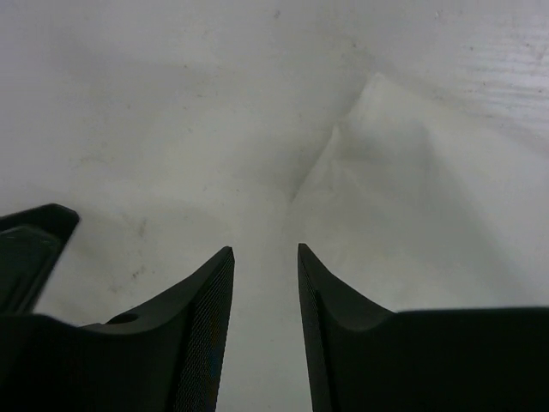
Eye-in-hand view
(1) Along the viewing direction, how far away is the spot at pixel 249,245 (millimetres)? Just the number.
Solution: 247
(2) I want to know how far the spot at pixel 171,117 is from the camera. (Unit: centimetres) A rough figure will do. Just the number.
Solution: 26
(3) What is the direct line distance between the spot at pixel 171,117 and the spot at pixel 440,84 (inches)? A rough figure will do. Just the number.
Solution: 7
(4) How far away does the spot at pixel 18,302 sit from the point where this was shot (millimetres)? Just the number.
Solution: 114
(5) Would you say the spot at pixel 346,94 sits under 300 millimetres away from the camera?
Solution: yes
